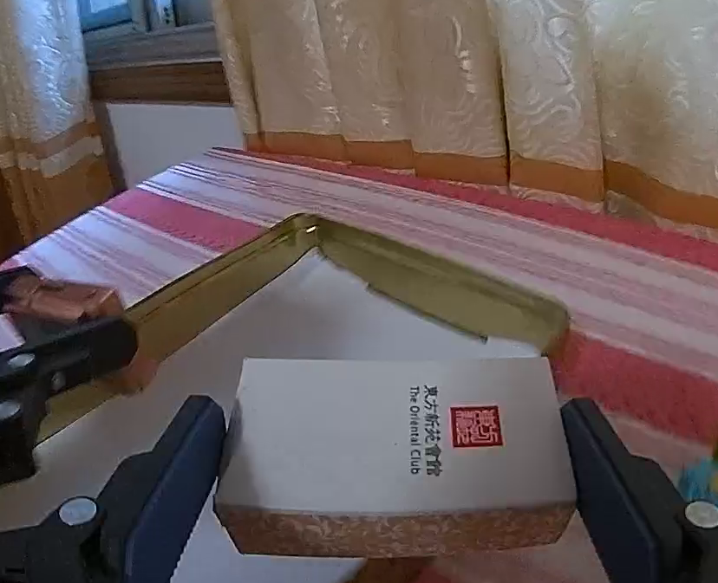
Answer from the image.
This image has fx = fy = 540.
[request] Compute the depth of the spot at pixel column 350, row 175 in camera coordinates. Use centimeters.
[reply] 53.8 centimeters
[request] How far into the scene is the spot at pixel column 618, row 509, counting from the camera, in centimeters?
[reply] 7.8 centimeters
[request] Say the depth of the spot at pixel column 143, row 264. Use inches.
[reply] 17.0 inches
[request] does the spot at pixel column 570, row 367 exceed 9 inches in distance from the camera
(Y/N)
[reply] Y
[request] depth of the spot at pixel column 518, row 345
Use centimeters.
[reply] 28.0 centimeters
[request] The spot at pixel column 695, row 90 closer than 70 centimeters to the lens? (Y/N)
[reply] Y
